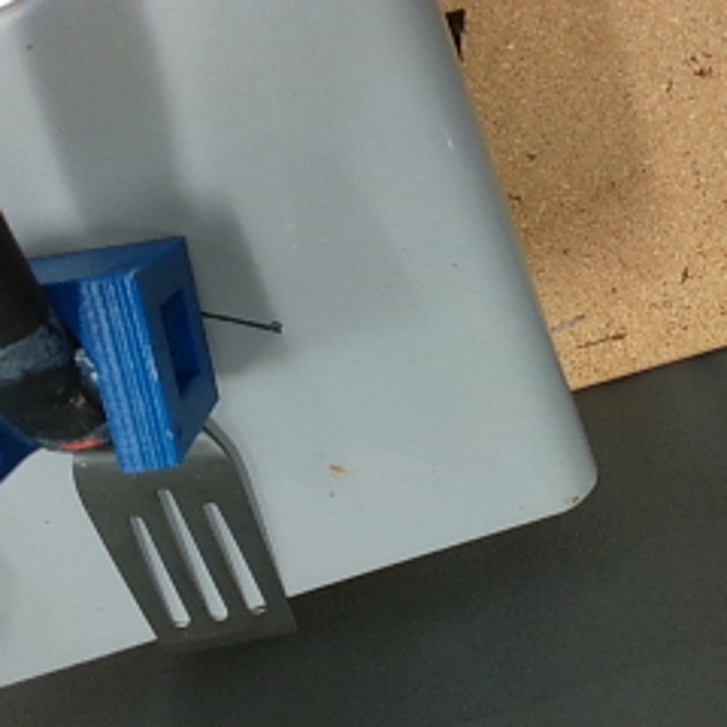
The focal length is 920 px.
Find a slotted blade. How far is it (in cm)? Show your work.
Location: (180, 531)
Edges: (120, 567), (253, 516)
Size in pixels = sqrt((253 - 120)**2 + (567 - 516)**2) = 142 px
True size ~ 4.2 cm
Distance from the camera = focal length * true size / size in pixels = 920 * 4.2 / 142 = 27.2 cm
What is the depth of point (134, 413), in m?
0.180
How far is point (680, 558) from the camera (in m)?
0.434
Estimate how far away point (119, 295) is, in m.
0.172
